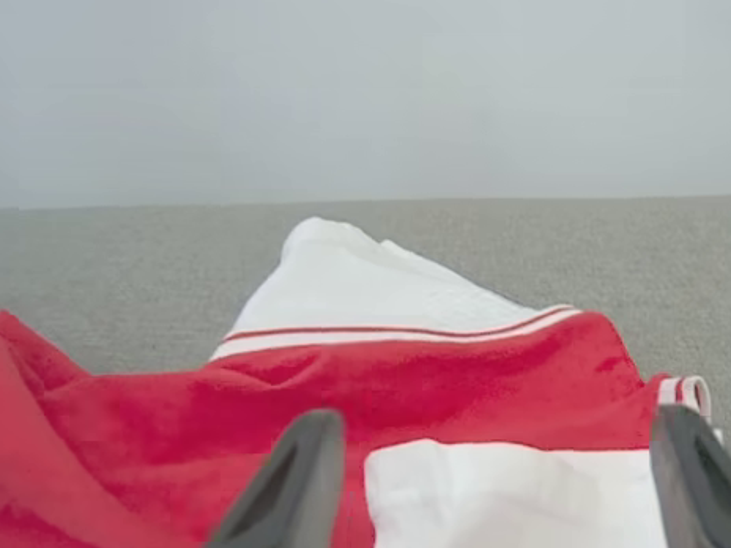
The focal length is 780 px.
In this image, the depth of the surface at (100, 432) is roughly 27.2 cm.
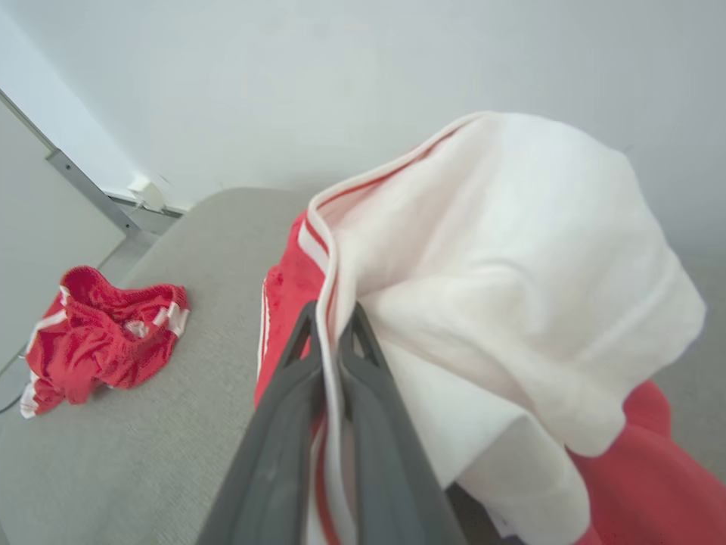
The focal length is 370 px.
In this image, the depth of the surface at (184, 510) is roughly 27.6 cm.
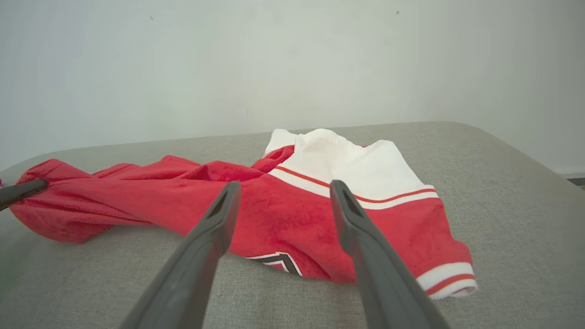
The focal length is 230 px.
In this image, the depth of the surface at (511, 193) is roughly 25.3 cm.
